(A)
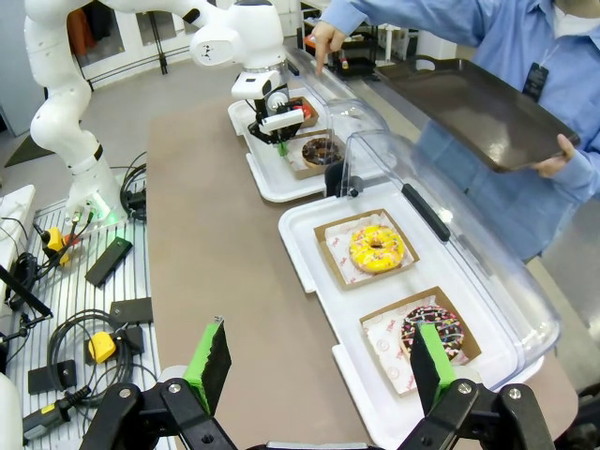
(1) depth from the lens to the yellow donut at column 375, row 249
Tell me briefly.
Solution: 0.550 m.
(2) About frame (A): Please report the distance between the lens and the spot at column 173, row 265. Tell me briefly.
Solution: Looks like 0.596 m.
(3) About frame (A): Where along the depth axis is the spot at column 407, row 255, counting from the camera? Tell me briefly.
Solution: Around 0.558 m.
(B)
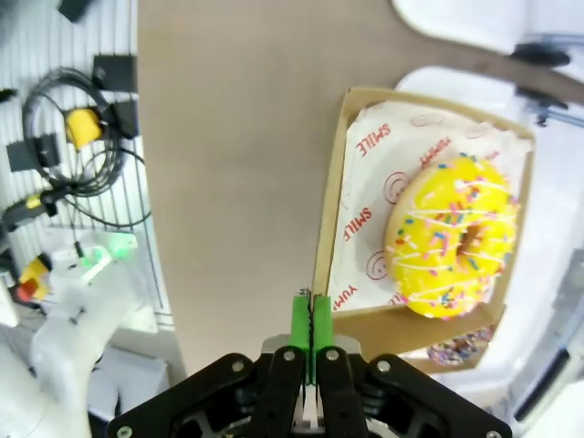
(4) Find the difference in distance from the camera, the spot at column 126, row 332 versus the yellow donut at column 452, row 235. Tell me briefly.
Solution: The gap is 1.534 m.
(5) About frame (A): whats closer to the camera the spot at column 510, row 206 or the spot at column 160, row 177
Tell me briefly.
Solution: The spot at column 510, row 206, I think.
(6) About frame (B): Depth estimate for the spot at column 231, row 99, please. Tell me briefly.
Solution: I'd say 0.305 m.
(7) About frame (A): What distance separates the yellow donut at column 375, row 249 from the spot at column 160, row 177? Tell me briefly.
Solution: I get 0.538 m.
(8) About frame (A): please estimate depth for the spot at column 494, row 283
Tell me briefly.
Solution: It's about 0.315 m away.
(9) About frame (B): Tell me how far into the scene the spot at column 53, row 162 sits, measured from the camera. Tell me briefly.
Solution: Depth: 0.479 m.
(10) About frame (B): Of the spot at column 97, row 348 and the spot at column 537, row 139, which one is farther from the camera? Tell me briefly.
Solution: The spot at column 97, row 348 is further away.
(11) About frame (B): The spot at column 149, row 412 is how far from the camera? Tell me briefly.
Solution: The depth is 0.079 m.
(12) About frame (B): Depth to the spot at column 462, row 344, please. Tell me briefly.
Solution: Roughly 0.376 m from the viewpoint.
